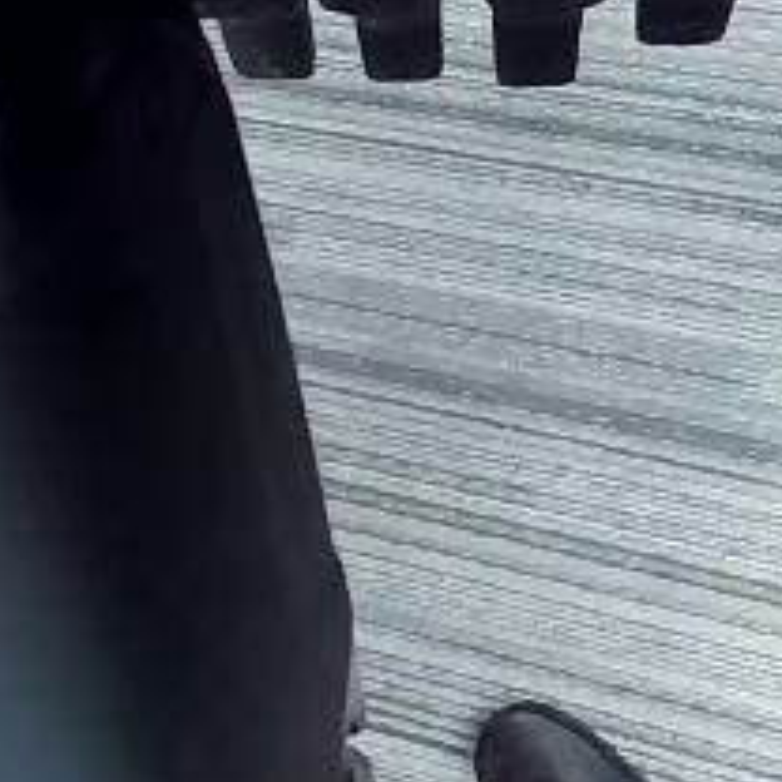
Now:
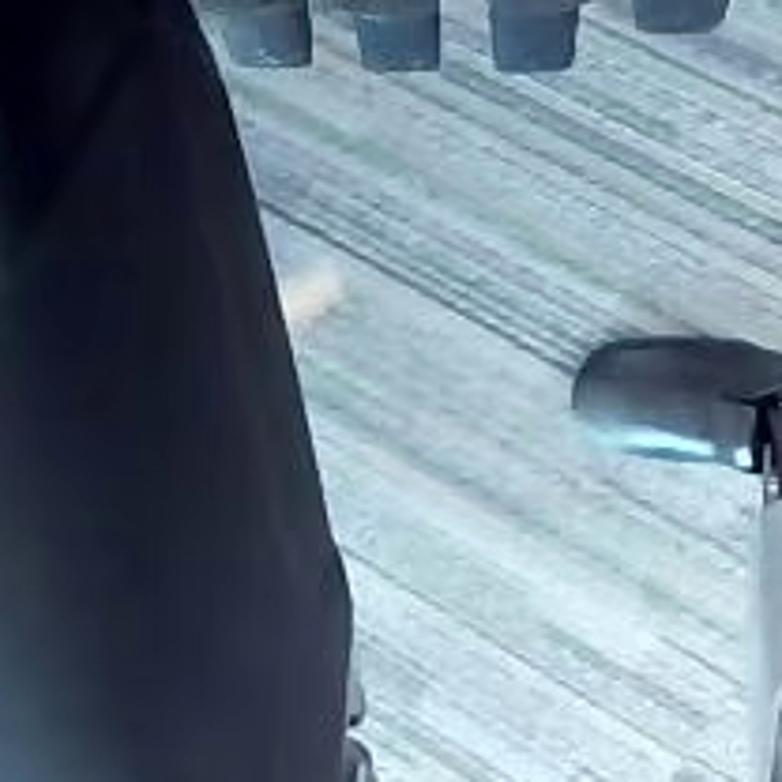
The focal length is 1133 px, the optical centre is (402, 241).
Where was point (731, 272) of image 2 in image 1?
[631, 618]
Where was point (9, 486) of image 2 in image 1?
on the gripper
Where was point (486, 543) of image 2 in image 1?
out of view
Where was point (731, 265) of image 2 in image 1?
[629, 610]
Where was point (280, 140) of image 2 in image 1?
hidden
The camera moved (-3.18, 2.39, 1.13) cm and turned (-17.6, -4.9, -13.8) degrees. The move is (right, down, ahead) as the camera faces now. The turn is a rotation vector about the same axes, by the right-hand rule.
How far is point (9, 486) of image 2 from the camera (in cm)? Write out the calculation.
Same point in image 1: it moves with the camera, so can't triangulate
Estimated depth ≈ 5.5 cm
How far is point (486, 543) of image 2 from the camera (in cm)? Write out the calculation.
Same point in image 1: out of view, so can't triangulate
Estimated depth ≈ 67.8 cm
